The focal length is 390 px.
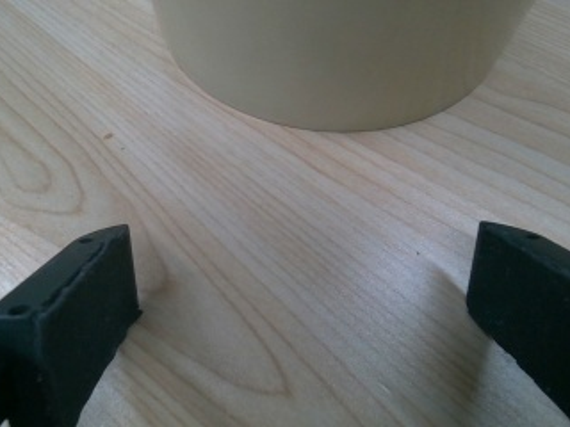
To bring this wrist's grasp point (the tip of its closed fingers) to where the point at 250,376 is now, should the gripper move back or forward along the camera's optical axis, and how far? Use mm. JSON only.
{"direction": "back", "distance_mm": 21}

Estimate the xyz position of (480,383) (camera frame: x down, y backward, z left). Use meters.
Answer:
(0.040, -0.093, -0.046)

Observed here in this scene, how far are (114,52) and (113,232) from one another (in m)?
0.097

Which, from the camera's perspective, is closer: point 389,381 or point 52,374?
point 52,374

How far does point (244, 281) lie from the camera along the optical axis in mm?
102

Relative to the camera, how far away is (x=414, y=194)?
0.117 meters

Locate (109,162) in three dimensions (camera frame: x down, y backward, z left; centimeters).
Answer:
(-1.6, -11.8, 5.5)

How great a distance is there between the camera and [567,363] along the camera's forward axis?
65 millimetres

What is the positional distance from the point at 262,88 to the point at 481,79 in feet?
0.255

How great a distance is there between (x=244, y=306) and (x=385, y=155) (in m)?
0.064

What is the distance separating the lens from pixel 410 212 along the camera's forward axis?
0.374 feet

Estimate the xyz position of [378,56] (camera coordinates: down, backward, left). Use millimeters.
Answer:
(-42, -103, -25)

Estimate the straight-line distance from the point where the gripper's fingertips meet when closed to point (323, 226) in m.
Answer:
0.008

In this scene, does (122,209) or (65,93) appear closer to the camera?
(122,209)

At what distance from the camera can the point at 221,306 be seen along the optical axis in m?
0.099

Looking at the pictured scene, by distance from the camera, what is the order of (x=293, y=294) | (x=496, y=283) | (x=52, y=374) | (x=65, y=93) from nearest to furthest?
(x=52, y=374), (x=496, y=283), (x=293, y=294), (x=65, y=93)

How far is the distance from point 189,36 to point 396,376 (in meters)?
0.112

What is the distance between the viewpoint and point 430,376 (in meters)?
0.093

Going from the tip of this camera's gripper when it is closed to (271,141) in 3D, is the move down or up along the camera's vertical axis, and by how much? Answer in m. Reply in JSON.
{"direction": "up", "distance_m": 0.030}

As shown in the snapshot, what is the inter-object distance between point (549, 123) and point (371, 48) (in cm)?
7.4

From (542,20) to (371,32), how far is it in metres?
0.106

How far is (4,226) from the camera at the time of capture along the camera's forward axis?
0.107 metres

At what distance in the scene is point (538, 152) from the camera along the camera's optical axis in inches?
4.97

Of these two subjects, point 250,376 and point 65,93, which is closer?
point 250,376

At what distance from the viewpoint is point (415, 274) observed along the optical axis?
10.5 centimetres

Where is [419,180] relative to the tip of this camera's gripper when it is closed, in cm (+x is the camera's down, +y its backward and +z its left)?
(-1.6, -0.7, -3.7)

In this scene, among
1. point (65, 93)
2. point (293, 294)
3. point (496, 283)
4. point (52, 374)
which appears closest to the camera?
point (52, 374)
